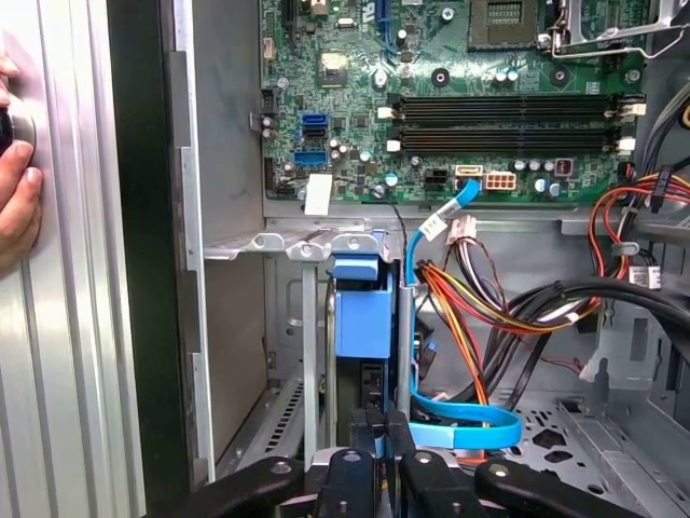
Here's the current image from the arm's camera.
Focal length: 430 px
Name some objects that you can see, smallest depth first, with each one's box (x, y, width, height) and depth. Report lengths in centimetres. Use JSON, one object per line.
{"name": "metal bracket", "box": [204, 229, 193, 34], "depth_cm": 16.0}
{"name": "blue flat cable", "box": [405, 180, 117, 269], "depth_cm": 16.5}
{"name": "metal bracket", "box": [302, 262, 18, 204], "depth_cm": 16.6}
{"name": "black cable bundle", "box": [452, 277, 238, 132], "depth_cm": 25.6}
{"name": "metal bracket", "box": [551, 0, 139, 59], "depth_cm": 26.0}
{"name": "green motherboard", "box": [261, 0, 386, 204], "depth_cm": 26.3}
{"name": "black RAM slot", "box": [388, 94, 228, 31], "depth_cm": 27.5}
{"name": "black RAM slot", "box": [398, 128, 220, 28], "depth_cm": 27.9}
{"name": "metal bracket", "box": [249, 112, 14, 21], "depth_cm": 28.0}

